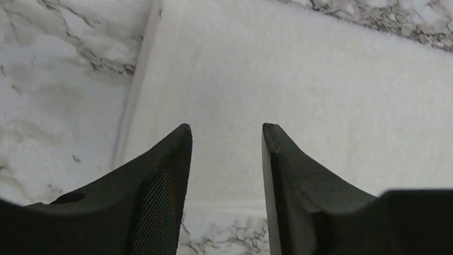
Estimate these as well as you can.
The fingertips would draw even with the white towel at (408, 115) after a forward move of 9 centimeters.
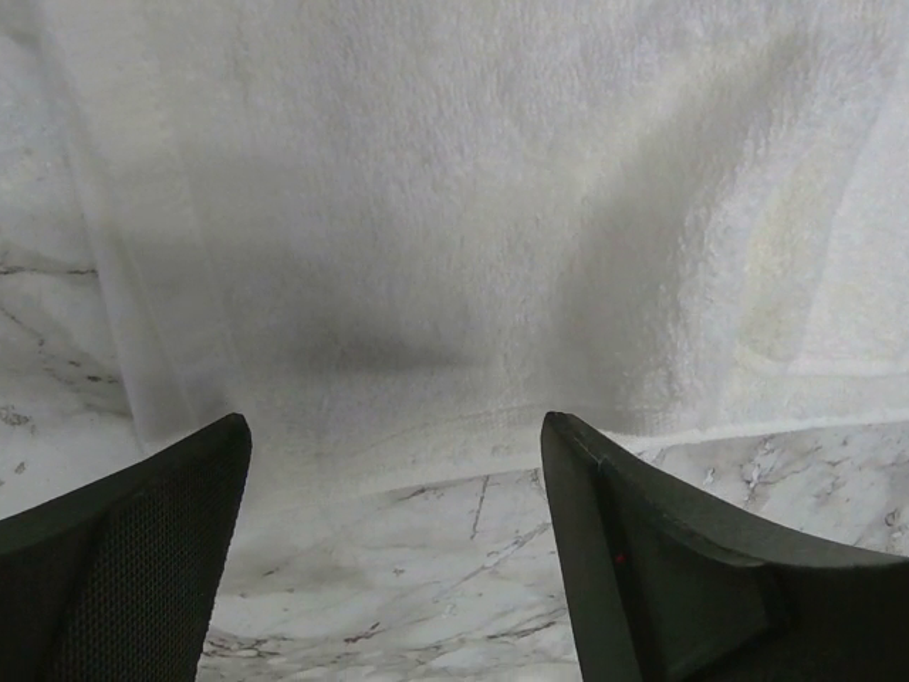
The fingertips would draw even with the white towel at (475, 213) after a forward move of 4 centimeters.
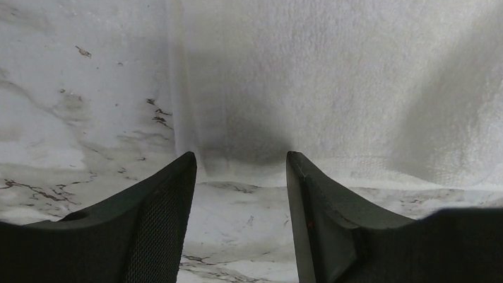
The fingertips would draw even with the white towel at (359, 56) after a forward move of 3 centimeters.
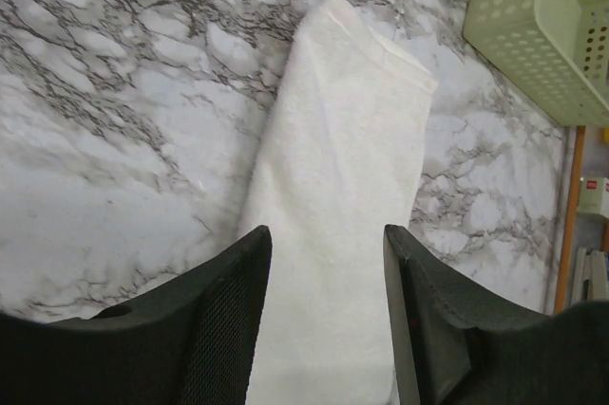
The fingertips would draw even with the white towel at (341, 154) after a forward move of 14 centimeters.
